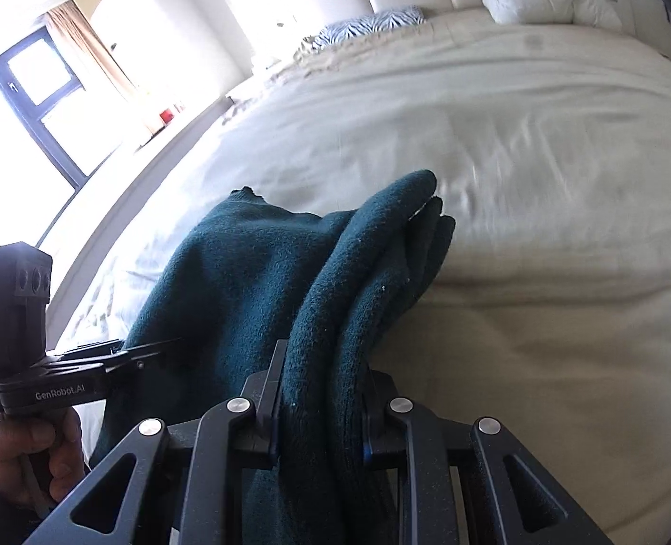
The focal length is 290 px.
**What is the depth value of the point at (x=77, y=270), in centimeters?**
~99.0 centimeters

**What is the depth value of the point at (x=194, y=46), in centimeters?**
~151.5 centimeters

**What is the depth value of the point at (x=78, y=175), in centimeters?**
~163.0 centimeters

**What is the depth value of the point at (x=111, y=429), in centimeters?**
~11.1 centimeters

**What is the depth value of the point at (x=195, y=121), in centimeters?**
~156.2 centimeters

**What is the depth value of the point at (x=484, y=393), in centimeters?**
~16.1 centimeters

